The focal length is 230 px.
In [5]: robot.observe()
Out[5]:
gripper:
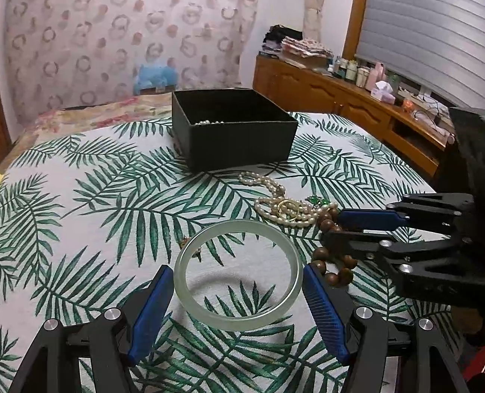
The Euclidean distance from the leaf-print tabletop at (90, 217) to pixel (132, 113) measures 1.091 m.
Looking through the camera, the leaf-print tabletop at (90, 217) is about 0.179 m away.
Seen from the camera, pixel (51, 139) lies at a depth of 0.788 m.
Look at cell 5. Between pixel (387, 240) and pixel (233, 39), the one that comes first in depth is pixel (387, 240).
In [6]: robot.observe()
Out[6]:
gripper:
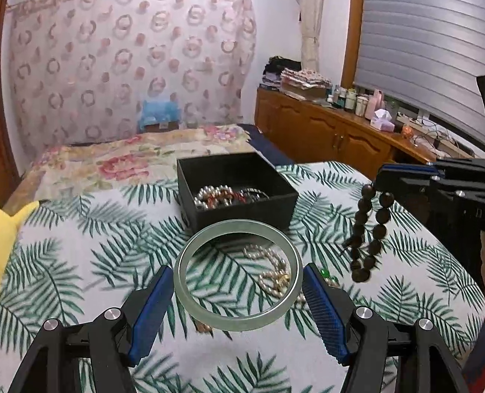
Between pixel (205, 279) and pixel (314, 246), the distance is 0.146 m.
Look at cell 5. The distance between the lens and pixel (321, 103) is 1.487 m.
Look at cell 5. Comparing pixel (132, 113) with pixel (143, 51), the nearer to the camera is pixel (132, 113).
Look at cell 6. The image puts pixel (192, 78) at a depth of 1.866 m.
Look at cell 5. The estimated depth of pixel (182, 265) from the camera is 0.126 m.
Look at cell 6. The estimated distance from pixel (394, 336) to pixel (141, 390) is 0.183 m.
